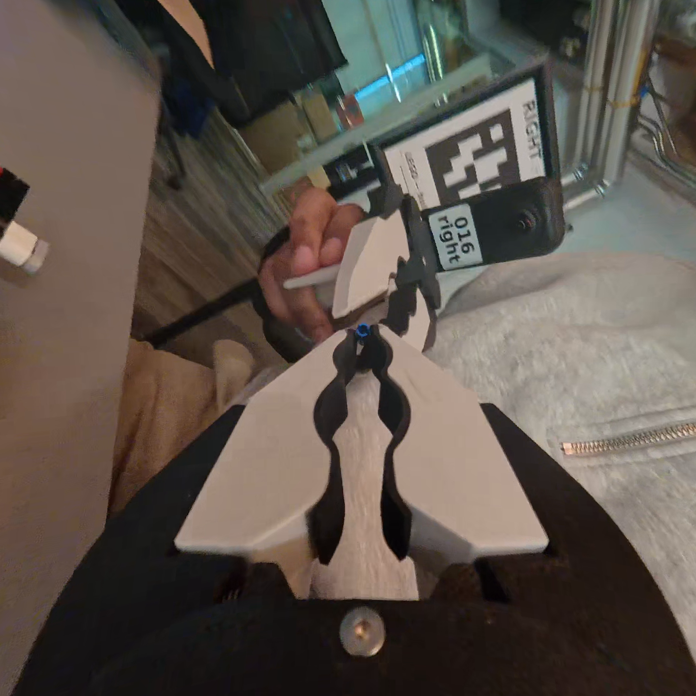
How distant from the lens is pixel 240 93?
198.4cm

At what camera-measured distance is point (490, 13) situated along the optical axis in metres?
3.635

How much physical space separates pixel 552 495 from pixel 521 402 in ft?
0.687

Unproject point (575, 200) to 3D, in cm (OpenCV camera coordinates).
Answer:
(172.5, -108.6, 284.5)

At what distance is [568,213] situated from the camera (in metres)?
2.958

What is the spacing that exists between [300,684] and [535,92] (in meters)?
0.815

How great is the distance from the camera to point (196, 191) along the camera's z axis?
7.932 ft

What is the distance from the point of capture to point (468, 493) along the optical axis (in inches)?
2.77

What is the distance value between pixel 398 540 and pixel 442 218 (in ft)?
0.761

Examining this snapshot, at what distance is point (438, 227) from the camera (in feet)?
0.872

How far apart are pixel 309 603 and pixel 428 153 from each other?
74.9 centimetres

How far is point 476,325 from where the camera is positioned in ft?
1.055

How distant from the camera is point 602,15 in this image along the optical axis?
2.170 m

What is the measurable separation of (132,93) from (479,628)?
18.90 inches

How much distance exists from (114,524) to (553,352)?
28.7cm

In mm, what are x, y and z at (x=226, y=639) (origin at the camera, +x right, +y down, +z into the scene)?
(-15, 38, 48)

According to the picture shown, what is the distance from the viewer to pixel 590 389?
0.820ft

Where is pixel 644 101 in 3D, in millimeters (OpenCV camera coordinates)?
(2111, -1720, 2692)
